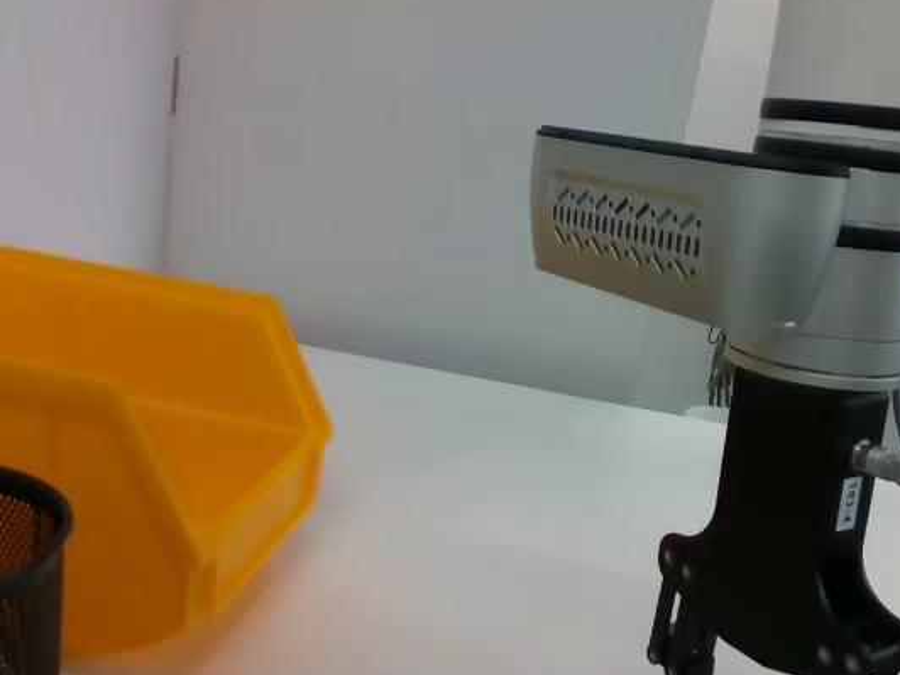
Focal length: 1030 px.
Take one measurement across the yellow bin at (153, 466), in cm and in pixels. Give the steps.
Real size ≈ 18.0 cm
Opposite edges: (165, 278), (165, 674)
Size in the image = 674 − 278 = 396 px
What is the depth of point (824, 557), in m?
0.29
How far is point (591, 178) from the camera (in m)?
0.29
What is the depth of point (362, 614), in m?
0.46
